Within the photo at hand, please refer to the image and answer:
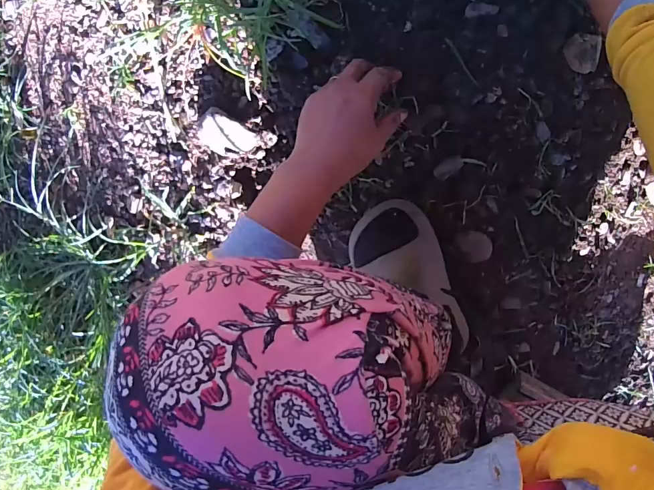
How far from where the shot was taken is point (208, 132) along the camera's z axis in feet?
1.524

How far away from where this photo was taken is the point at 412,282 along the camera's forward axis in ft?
1.544

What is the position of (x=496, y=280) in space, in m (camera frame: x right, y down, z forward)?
(0.225, 0.046, 0.512)

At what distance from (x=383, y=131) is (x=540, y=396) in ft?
1.502

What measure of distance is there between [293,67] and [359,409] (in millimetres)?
391

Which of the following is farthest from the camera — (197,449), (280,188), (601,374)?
(601,374)

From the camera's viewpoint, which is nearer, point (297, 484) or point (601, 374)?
point (297, 484)

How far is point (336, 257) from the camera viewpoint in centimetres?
53.7

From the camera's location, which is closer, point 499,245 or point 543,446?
point 543,446

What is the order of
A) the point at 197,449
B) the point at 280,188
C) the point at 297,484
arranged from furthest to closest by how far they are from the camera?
the point at 280,188
the point at 297,484
the point at 197,449

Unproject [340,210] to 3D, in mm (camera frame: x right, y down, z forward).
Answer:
(17, -42, 497)

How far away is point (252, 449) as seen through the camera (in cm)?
14.2

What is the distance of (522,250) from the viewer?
486 millimetres

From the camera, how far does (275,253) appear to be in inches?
12.91

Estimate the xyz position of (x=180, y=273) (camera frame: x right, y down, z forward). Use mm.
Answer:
(-70, 13, 188)

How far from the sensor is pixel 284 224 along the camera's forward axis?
1.146 feet

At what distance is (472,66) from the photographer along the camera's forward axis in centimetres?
37.9

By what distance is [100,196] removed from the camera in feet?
1.930

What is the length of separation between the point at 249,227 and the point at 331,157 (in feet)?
0.291

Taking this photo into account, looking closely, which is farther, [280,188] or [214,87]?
[214,87]

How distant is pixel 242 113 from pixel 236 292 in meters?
0.360

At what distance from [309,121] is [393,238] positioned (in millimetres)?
178

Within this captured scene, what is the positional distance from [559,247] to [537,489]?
0.393m
